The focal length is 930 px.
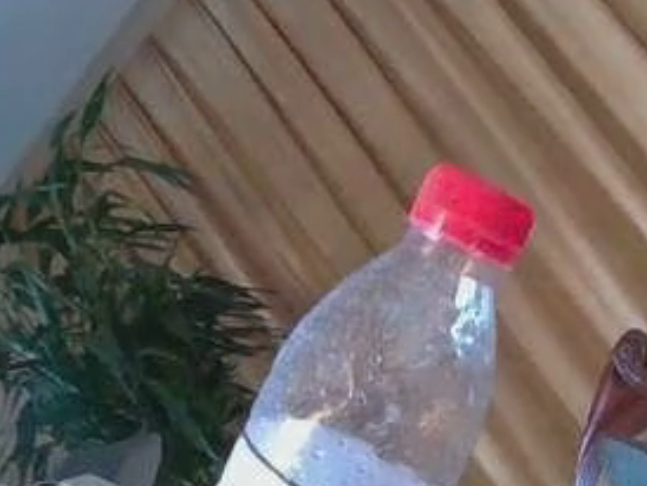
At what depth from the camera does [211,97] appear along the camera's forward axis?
2.74 metres

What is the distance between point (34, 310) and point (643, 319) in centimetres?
144.6

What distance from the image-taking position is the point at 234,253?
280.3 cm

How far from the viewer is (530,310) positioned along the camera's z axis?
234.2 cm

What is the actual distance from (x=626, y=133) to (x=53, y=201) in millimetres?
1431

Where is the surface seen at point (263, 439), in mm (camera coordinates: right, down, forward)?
(-23, 75, 354)

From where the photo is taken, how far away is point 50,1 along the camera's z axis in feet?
7.33

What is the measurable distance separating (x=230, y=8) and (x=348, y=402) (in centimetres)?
242.6

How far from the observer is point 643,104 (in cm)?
209.5

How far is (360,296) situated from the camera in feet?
1.21

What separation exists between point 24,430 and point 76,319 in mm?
301

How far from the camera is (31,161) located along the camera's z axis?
9.623 feet

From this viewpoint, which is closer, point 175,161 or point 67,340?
point 67,340

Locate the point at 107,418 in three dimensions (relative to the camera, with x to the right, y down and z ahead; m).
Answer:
(-0.483, 0.395, 2.081)

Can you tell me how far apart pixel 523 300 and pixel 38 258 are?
1218 mm

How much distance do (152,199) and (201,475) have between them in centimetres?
108.6

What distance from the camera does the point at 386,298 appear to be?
0.36 meters

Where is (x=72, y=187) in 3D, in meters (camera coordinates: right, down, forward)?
(-0.617, -0.137, 2.280)

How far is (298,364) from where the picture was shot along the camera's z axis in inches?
14.33
